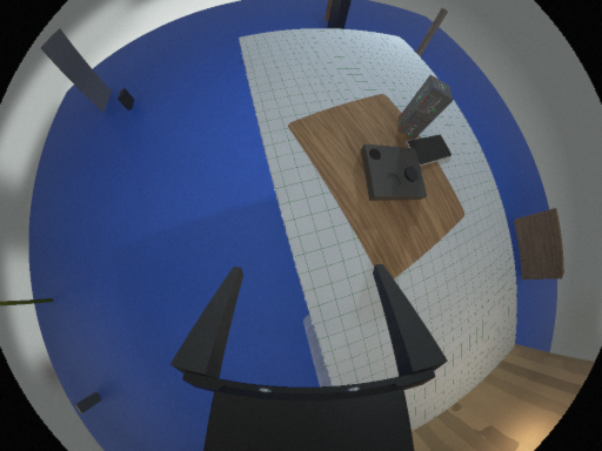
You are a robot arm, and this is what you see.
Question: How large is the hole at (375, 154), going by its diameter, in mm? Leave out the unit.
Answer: 28

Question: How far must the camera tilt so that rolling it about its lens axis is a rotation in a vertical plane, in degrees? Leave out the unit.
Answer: 80

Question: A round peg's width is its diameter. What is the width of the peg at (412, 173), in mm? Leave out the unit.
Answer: 34

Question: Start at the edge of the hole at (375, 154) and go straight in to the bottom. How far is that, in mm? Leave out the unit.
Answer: 14

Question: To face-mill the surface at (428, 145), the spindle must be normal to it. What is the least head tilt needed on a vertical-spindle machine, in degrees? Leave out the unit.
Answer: 0

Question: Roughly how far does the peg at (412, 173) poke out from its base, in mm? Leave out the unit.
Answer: 7

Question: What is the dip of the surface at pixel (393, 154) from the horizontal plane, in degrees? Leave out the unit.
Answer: 0

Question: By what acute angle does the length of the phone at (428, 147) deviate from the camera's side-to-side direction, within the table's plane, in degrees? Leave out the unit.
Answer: 21

